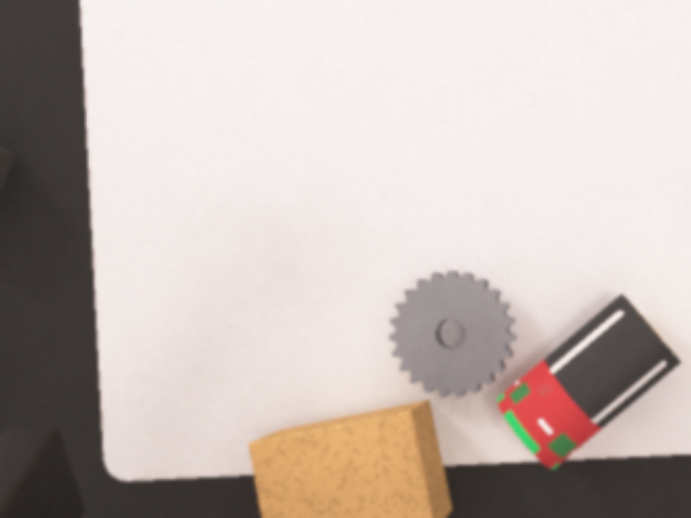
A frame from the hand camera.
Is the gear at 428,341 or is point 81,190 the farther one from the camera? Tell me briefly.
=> Probably point 81,190.
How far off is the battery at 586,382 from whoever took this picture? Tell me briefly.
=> Roughly 282 millimeters.
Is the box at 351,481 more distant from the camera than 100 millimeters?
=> yes
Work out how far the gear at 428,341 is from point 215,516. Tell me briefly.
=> 117 millimeters or so.
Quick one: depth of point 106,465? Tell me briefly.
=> About 375 millimeters.
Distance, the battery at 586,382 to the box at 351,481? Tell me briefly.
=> Straight line: 92 millimeters.
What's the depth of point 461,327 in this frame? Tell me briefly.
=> About 330 millimeters from the camera.
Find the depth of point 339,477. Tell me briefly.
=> 309 millimeters or so.
